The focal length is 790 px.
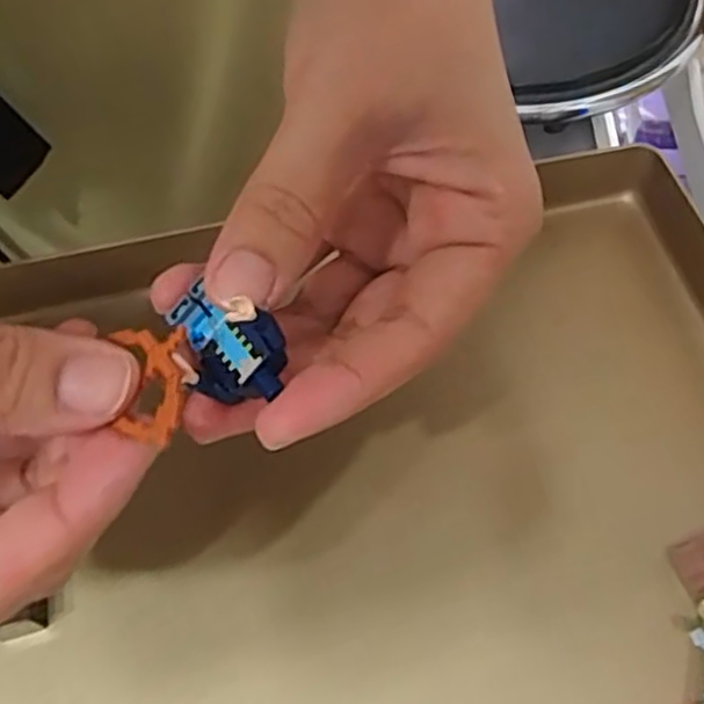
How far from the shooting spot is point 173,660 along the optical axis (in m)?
0.23

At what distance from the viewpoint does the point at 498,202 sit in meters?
0.17

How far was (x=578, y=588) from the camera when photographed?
0.23 m

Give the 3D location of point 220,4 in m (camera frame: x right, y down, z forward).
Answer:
(-0.061, -0.165, 0.361)

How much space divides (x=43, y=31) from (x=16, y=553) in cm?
25.9

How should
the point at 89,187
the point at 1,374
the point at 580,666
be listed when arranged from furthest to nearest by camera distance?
the point at 89,187
the point at 580,666
the point at 1,374

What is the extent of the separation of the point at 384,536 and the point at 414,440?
1.25 inches

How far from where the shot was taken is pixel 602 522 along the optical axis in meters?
0.24

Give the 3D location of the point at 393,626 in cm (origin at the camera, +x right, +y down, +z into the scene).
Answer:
(1.3, 7.5, 23.0)

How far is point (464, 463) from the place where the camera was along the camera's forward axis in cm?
25.0

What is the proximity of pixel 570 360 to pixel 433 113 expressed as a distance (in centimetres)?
13.2

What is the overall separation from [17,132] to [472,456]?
255 mm

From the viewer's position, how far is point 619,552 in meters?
0.23

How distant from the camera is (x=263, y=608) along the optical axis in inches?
9.16

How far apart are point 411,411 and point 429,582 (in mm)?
54

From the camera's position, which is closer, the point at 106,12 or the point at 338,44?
the point at 338,44

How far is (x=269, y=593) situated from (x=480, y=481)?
0.07m

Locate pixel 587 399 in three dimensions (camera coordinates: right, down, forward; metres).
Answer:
(0.079, 0.015, 0.261)

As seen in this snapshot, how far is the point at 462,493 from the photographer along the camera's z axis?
24.5 cm

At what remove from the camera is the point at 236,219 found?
0.17 meters

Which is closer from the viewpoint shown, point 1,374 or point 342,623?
point 1,374

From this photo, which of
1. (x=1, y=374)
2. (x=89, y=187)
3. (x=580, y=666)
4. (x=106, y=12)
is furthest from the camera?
(x=89, y=187)
